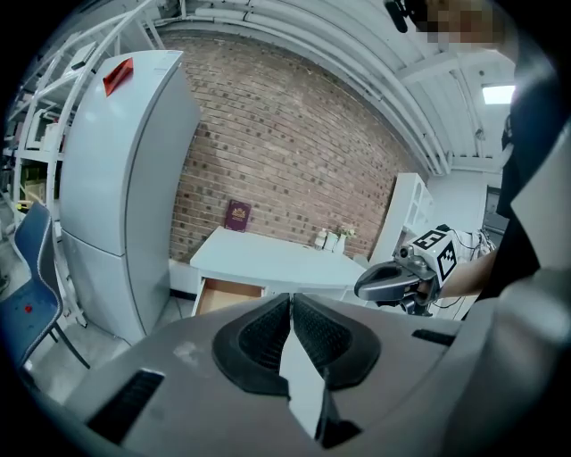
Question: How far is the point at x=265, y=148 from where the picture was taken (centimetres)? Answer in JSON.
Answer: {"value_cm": 93.8}

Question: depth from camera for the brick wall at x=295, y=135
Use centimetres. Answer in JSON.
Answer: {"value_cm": 97.7}

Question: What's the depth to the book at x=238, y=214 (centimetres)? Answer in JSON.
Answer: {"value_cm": 96.1}

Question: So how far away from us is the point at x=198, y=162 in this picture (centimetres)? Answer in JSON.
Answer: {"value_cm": 81.6}

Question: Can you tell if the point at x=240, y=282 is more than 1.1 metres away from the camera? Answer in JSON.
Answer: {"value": false}

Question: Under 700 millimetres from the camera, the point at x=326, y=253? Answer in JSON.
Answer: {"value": false}

